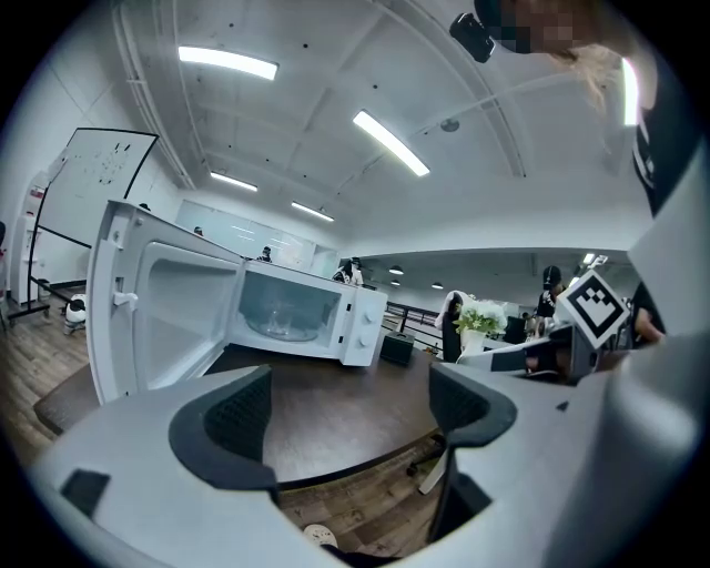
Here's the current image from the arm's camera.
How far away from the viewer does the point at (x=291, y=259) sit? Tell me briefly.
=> The point at (x=291, y=259) appears at a camera distance of 511.6 cm.
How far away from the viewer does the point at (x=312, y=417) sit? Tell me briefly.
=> The point at (x=312, y=417) appears at a camera distance of 24.6 cm.
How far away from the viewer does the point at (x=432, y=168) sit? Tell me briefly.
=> The point at (x=432, y=168) appears at a camera distance of 271.7 cm.
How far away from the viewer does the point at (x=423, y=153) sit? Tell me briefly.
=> The point at (x=423, y=153) appears at a camera distance of 245.0 cm.
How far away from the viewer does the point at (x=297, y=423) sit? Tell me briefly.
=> The point at (x=297, y=423) appears at a camera distance of 22.3 cm.
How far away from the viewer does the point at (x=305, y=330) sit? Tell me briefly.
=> The point at (x=305, y=330) appears at a camera distance of 50.7 cm.
